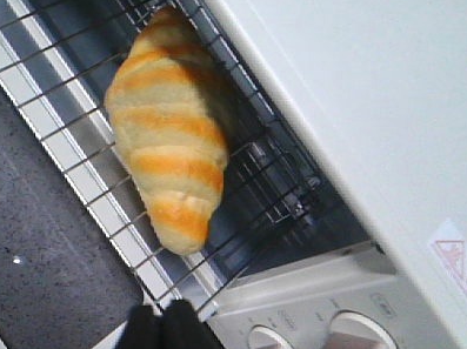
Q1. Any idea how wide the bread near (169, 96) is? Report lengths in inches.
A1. 2.7 in.

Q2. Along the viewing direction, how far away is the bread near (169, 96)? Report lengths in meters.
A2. 0.315 m.

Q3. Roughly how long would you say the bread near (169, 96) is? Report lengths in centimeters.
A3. 10.8 cm.

